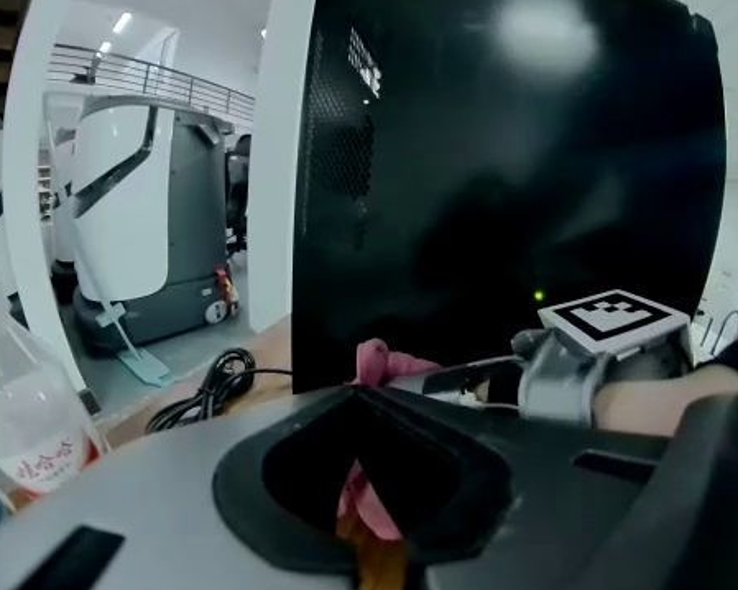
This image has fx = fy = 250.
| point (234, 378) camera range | 30 centimeters |
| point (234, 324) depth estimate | 118 centimeters |
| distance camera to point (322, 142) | 19 centimeters |
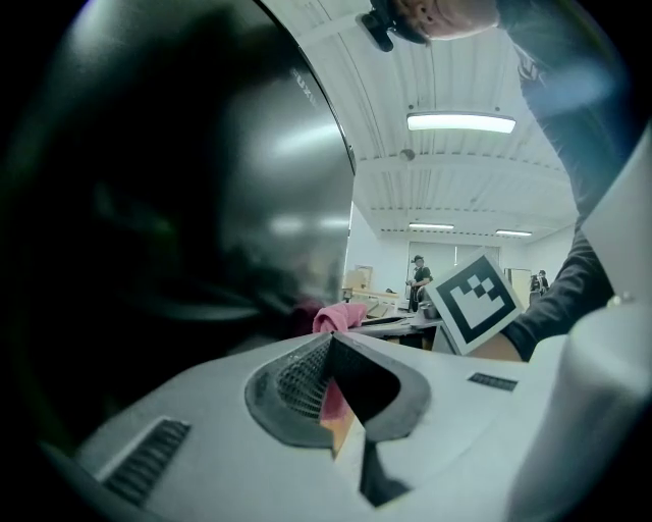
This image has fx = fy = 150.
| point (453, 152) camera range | 164 centimeters |
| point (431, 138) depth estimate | 155 centimeters |
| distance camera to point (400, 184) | 278 centimeters |
